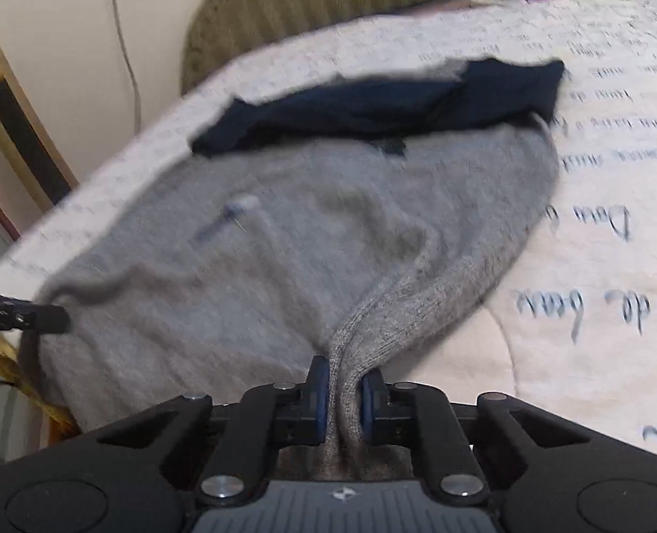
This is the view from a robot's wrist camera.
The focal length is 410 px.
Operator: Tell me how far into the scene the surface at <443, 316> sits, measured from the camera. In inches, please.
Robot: 6.4
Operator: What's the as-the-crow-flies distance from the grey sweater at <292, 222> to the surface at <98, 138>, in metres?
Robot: 1.081
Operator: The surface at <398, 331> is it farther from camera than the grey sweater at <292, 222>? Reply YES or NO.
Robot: NO
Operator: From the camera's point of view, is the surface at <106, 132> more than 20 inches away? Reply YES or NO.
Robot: YES
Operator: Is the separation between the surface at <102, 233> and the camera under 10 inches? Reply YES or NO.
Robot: NO
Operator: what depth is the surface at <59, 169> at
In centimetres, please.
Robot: 86.8
